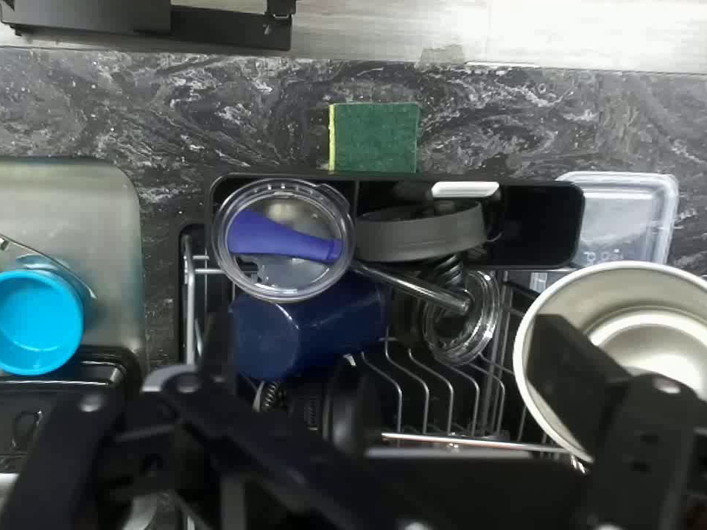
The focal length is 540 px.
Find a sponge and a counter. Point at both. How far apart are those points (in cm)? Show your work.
Sponge: at (375, 138), depth ≈ 49.3 cm
Counter: at (36, 110), depth ≈ 45.2 cm
Difference across the image ≈ 29.0 cm
Depth difference = 49.3 - 45.2 = 4.1 cm
Straight-line distance = √(difference across the image² + depth difference²) = √(29.0² + 4.1²) = 29.3 cm
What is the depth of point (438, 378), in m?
0.51
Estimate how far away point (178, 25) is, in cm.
109.4
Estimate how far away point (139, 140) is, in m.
0.47
